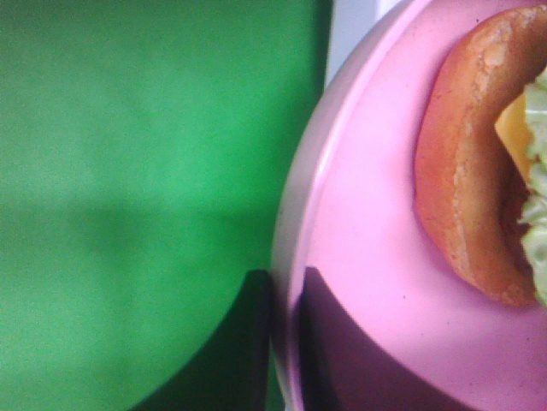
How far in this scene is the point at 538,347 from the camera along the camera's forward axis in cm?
17.9

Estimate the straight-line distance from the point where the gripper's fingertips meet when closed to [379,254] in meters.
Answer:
0.05

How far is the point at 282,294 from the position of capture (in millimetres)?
103

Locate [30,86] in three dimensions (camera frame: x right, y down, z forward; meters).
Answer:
(-0.077, -0.033, 0.137)

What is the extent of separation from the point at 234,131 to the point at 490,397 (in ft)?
0.49

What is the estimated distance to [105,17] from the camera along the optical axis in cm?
14.6

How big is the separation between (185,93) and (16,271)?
84mm

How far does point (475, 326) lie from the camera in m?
0.17

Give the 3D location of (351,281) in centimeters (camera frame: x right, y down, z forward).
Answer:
(2.6, 3.0, 14.1)

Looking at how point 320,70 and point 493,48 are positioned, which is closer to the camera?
point 493,48

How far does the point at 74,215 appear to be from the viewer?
0.15 m

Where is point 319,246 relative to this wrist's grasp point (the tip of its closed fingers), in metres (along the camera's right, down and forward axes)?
(0.014, -0.014, 0.011)

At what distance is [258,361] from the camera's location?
2.91 inches

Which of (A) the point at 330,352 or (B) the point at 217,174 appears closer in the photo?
(A) the point at 330,352

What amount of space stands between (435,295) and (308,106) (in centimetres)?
9.5

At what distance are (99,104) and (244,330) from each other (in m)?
0.10

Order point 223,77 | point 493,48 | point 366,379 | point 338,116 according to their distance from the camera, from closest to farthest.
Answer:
point 366,379 < point 338,116 < point 493,48 < point 223,77

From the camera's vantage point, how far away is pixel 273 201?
7.45 inches

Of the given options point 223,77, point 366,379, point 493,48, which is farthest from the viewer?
point 223,77

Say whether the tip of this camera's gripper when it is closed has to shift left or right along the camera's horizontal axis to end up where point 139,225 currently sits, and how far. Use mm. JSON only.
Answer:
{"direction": "left", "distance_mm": 50}

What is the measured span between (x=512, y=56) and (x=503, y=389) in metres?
0.13

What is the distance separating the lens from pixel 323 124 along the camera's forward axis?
0.11 m

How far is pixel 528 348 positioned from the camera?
0.18m

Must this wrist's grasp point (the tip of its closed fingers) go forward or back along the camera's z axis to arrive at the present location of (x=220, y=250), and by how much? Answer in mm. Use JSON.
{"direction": "forward", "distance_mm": 58}

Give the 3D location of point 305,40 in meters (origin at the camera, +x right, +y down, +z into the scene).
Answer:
(0.014, -0.065, 0.186)

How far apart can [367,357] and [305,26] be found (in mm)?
147

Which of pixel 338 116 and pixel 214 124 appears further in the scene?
pixel 214 124
